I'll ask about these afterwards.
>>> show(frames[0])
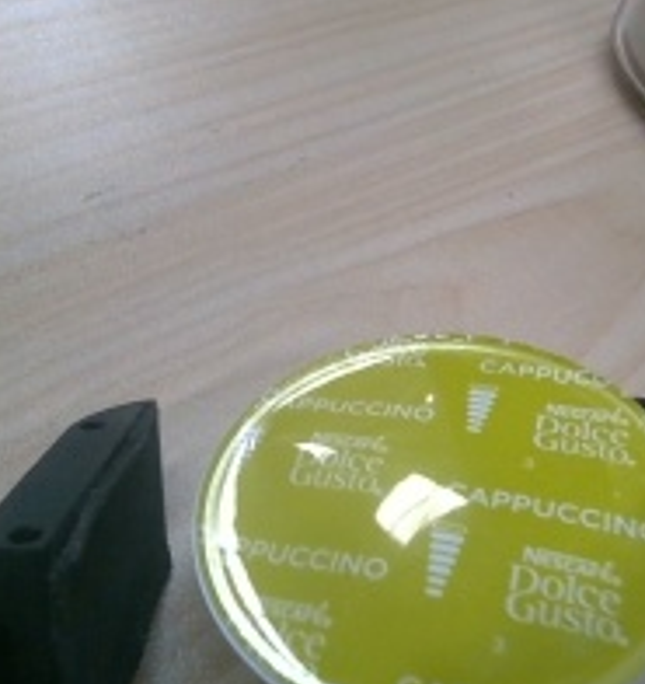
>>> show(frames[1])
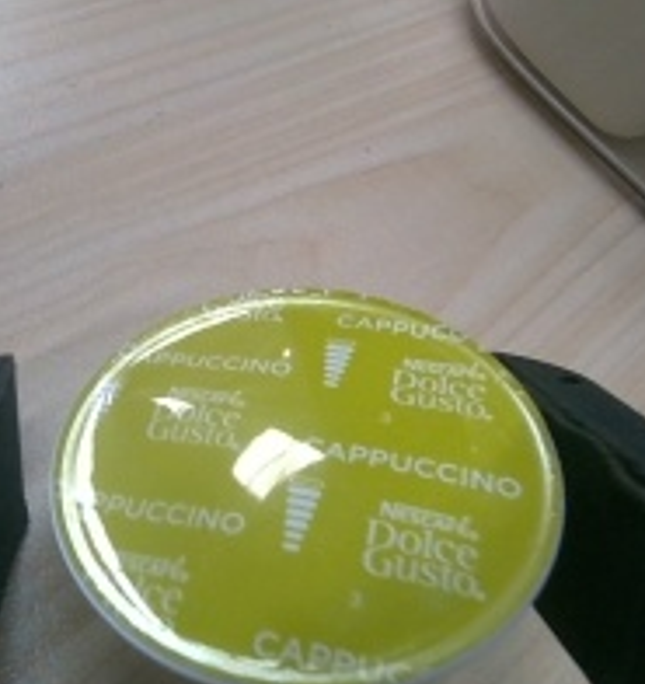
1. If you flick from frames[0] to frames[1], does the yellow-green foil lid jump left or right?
Left.
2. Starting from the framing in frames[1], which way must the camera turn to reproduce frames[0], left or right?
Left.
